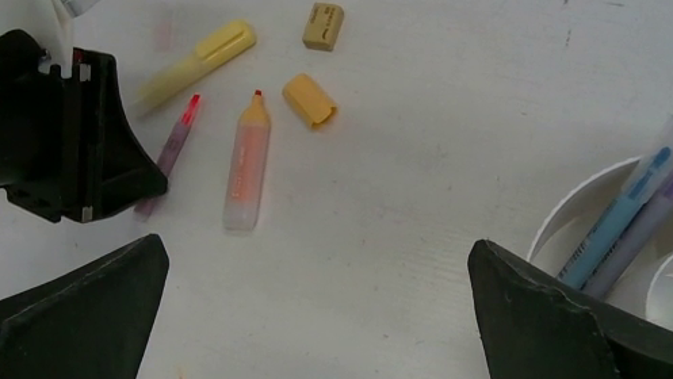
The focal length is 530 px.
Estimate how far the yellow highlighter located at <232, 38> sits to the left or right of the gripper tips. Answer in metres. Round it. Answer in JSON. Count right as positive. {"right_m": -0.08}
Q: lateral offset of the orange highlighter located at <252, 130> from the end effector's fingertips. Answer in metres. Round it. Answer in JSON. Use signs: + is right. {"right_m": -0.06}
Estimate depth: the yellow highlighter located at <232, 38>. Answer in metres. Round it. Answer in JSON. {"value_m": 0.40}
